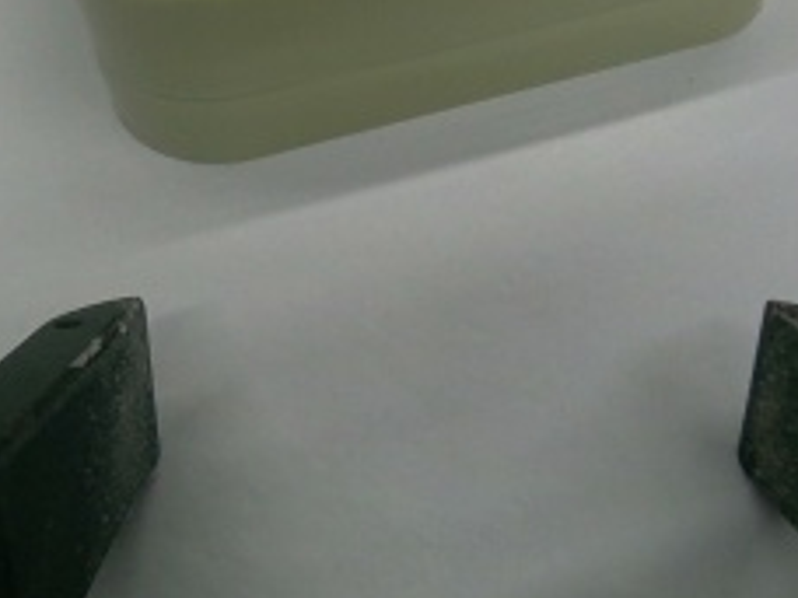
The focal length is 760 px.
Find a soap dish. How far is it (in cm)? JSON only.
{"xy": [288, 43], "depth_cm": 10.9}
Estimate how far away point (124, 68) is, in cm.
11.3
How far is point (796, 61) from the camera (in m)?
0.135
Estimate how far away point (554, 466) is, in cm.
10.0
